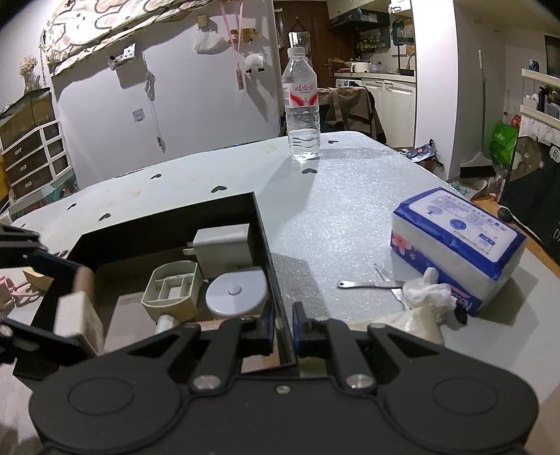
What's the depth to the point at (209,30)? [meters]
0.814
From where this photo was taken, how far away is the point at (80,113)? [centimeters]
86.3
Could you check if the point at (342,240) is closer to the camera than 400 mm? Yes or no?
yes
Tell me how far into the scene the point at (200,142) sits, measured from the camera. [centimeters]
111.9
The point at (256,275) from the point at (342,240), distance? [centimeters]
10.7
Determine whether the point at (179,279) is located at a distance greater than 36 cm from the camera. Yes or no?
no
